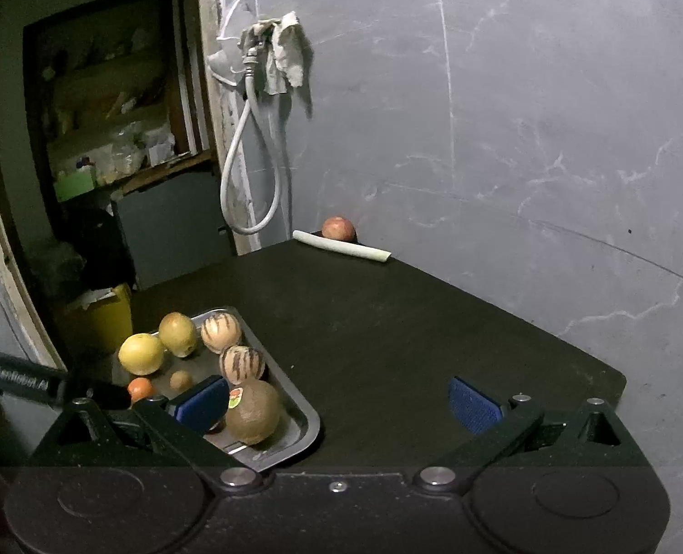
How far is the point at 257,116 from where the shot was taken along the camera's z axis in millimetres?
721

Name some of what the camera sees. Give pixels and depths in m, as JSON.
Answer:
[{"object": "cloth", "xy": [284, 51], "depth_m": 0.591}, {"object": "apple", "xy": [338, 228], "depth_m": 0.690}, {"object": "tray", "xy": [309, 425], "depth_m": 0.295}]

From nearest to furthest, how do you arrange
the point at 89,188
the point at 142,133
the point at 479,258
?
the point at 479,258
the point at 89,188
the point at 142,133

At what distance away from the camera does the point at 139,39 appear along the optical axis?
140.0 cm

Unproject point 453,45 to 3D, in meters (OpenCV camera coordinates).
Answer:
(0.151, -0.315, 0.365)

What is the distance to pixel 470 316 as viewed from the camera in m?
0.451

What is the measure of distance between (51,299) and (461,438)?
1775 mm

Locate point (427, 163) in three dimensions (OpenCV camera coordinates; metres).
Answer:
(0.133, -0.177, 0.499)

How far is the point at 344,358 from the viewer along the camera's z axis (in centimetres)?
40.2

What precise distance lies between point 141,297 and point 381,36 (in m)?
0.642

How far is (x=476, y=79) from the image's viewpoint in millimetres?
363

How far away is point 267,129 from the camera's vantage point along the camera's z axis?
86.1 cm

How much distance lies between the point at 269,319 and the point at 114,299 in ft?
4.710

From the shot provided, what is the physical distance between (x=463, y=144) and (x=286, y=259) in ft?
1.295

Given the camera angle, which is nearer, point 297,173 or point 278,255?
point 278,255

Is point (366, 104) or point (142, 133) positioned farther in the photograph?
point (142, 133)

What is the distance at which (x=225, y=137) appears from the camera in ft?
2.782

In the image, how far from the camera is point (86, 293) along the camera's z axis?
1392 mm
